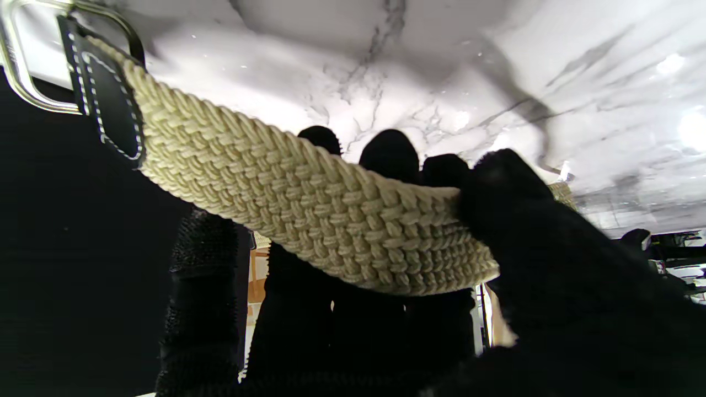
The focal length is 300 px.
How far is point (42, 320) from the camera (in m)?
0.125
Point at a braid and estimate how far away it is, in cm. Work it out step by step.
Pixel: (310, 210)
Endpoints: (260, 234), (300, 138)
Size in pixels = √((300 - 260)² + (234 - 138)²) = 104 px
Actual size ≈ 3.1 cm
Depth = focal length · actual size / size in pixels = 300 · 3.1 / 104 = 8.9 cm
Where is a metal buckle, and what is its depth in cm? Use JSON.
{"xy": [33, 66], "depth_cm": 12.8}
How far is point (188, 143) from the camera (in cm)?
9.0
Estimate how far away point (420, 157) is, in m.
0.233
